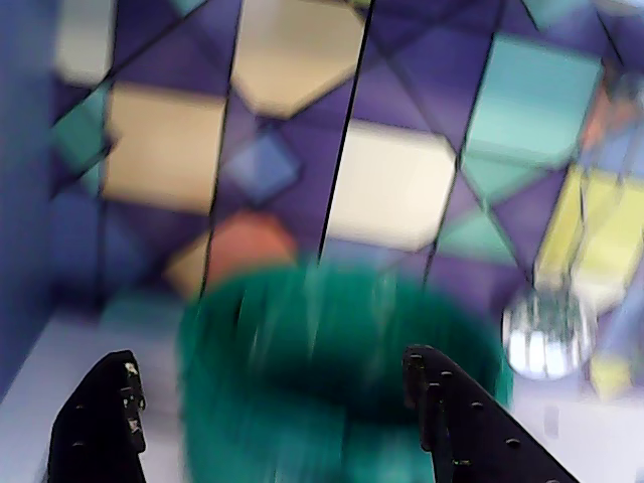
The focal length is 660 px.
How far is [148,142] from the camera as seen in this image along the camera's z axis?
0.303m

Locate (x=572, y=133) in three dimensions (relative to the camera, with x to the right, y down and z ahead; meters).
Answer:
(0.108, -0.050, 0.309)

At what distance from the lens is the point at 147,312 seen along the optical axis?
1.126 ft

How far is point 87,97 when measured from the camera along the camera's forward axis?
29.3 cm

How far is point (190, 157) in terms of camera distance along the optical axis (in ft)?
1.008

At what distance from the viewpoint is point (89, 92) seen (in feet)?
0.958

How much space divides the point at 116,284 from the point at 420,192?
162 mm

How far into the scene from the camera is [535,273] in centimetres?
34.1

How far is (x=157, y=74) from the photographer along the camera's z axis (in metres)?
0.289

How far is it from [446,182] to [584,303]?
106 mm

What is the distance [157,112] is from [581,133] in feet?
0.652

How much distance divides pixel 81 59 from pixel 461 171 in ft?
0.598

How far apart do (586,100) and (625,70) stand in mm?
22

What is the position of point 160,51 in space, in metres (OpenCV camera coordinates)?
(-0.081, -0.082, 0.285)

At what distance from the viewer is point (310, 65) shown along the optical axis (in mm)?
291

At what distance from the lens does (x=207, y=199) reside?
317 millimetres

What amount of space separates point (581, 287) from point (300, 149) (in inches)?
6.52

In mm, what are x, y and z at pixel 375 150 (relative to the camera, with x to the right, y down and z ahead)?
(14, -41, 309)
